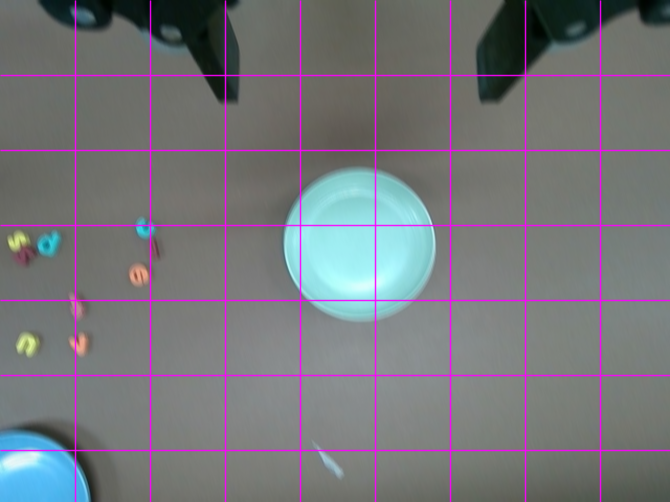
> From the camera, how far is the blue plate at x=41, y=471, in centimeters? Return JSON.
{"result_cm": 52.7}
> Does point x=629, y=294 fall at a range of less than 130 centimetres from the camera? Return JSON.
{"result": true}
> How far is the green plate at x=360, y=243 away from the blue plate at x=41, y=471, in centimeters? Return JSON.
{"result_cm": 51.5}
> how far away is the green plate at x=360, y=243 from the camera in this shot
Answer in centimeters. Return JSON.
{"result_cm": 55.3}
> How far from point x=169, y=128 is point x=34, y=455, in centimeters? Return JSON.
{"result_cm": 47.6}
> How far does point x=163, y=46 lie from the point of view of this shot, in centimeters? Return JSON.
{"result_cm": 59.8}
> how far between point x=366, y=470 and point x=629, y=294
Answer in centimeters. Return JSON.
{"result_cm": 42.1}
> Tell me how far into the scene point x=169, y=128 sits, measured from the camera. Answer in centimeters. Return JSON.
{"result_cm": 58.5}
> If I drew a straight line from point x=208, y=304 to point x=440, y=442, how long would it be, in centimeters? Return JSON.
{"result_cm": 35.6}
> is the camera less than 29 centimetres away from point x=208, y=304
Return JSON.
{"result": false}
